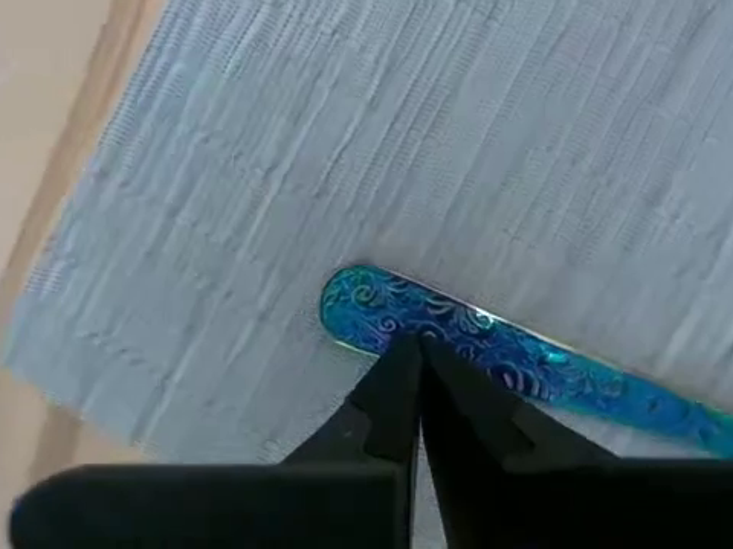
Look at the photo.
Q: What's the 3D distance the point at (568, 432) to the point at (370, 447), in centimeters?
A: They're about 2.7 cm apart.
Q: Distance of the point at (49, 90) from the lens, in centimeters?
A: Roughly 11.8 cm from the viewpoint.
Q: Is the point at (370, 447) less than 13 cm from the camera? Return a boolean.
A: True
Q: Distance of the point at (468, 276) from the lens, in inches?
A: Around 4.4 in.
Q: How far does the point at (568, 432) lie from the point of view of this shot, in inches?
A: Looks like 2.5 in.
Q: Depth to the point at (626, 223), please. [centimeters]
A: 10.9 cm, roughly.
